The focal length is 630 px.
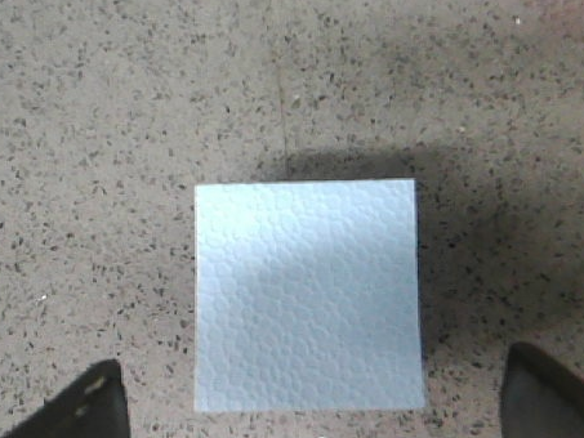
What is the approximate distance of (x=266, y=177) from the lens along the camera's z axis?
236mm

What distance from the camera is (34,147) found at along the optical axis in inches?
9.65

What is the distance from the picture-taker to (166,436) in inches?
8.89

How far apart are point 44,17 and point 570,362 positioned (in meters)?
0.234

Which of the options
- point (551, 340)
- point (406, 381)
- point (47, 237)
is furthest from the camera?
point (47, 237)

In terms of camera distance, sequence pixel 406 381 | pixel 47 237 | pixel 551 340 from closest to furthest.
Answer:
1. pixel 406 381
2. pixel 551 340
3. pixel 47 237

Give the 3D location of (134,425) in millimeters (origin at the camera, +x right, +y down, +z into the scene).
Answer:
(-56, 73, 227)

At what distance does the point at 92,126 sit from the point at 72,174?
20mm

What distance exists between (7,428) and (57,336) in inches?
1.42

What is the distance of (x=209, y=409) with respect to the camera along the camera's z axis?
0.165 metres

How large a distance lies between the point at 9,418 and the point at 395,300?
15.2 cm

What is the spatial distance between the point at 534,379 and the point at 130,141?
182mm

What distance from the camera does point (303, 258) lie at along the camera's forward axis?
169mm

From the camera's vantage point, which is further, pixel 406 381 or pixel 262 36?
pixel 262 36

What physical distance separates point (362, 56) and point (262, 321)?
0.391ft

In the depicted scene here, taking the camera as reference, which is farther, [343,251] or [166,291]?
[166,291]

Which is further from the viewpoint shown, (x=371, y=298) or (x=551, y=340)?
(x=551, y=340)

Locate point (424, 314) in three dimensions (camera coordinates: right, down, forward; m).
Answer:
(0.047, 0.034, 0.224)

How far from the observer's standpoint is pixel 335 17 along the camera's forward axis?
0.243 meters

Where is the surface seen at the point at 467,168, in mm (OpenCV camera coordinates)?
(64, -19, 230)

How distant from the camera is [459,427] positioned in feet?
0.715

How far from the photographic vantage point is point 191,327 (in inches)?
9.08

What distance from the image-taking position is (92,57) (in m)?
0.248
